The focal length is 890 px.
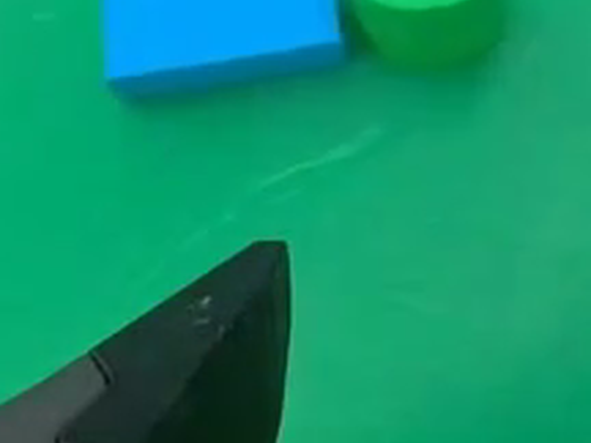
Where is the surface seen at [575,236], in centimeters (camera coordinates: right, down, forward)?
(6.6, 0.4, 20.3)

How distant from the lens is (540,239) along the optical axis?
0.204 m

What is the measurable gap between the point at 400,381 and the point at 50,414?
14.2 centimetres

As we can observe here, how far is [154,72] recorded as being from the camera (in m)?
0.224

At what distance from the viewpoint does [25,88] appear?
9.57 inches

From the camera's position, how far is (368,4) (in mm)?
205

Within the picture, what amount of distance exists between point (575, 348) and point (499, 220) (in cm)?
3.4

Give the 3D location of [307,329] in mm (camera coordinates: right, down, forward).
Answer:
(3, 25, 210)

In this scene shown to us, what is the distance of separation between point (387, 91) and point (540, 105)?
0.127 feet

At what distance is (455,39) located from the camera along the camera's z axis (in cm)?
21.1

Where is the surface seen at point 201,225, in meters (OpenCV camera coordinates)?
(-0.022, 0.001, 0.222)

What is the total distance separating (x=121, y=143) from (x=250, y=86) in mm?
36

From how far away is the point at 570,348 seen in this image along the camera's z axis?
0.645ft

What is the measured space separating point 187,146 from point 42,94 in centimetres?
4.4

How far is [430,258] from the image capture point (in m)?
0.208

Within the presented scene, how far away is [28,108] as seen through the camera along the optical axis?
0.241m

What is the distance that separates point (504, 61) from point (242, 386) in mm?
155

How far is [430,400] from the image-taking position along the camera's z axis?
200 mm
